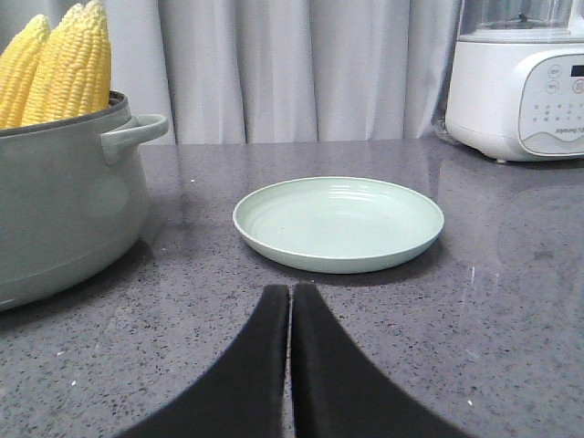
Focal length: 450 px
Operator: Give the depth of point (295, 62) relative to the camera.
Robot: 76.1 centimeters
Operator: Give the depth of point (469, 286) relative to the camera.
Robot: 36.2 centimeters
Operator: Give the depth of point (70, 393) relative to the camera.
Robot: 26.6 centimeters
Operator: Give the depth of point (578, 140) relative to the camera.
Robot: 61.1 centimeters
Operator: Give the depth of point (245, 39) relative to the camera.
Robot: 75.3 centimeters
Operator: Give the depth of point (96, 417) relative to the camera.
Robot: 24.9 centimeters
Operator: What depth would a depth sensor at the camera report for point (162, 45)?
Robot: 74.4 centimeters
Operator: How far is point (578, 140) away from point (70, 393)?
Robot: 65.0 centimeters
